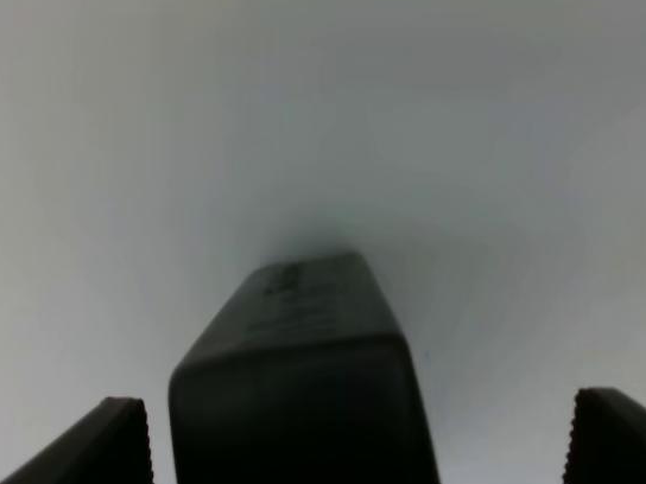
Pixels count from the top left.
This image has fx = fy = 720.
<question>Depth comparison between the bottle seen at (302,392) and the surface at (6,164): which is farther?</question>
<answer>The surface at (6,164), I'd say.</answer>
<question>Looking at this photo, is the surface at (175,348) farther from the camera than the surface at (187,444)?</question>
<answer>yes</answer>
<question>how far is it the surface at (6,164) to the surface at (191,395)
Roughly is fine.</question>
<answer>Roughly 10cm.</answer>
